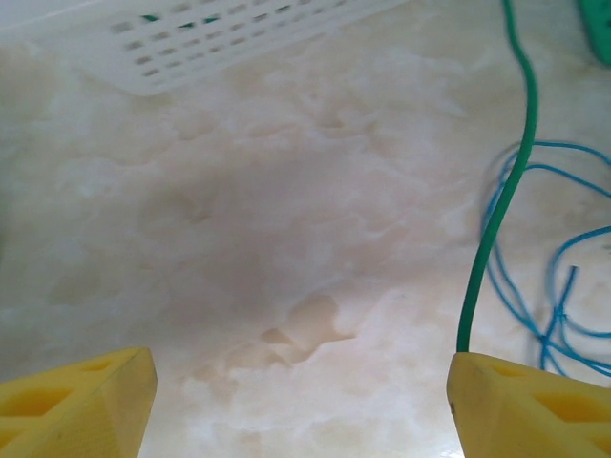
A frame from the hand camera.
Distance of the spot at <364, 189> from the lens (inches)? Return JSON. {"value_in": 7.8}
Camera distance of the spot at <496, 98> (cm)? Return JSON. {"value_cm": 21.0}
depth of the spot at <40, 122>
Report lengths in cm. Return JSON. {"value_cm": 19.6}
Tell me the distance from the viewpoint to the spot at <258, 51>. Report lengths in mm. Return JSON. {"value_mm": 199}
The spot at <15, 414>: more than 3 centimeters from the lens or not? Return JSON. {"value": true}
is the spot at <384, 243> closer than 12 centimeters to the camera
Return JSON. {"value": false}
